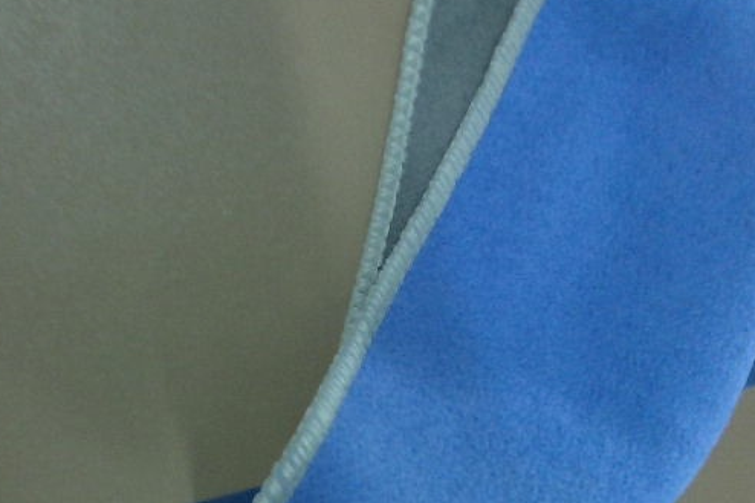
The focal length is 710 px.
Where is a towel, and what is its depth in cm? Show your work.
Pixel: (523, 407)
Opposite edges: (358, 282), (733, 407)
Size in pixels = √((733 - 358)² + (407 - 282)²) = 395 px
Real size ≈ 10.8 cm
Depth = focal length × real size / size in pixels = 710 × 10.8 / 395 = 19.4 cm
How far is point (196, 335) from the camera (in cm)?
18.7
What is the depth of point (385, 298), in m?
0.191
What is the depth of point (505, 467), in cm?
18.2
